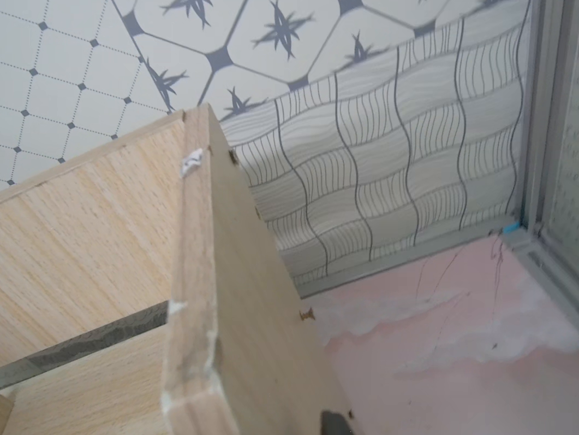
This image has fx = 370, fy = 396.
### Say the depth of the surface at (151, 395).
0.203 m

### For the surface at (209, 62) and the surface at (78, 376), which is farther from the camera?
the surface at (209, 62)

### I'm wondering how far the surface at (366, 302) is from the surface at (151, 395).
0.342 m

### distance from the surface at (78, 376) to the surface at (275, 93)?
0.302 m

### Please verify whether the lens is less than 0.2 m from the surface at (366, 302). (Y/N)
N

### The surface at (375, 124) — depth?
0.435 m

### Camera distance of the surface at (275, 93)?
0.396 m

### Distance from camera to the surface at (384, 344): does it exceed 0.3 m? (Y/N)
Y

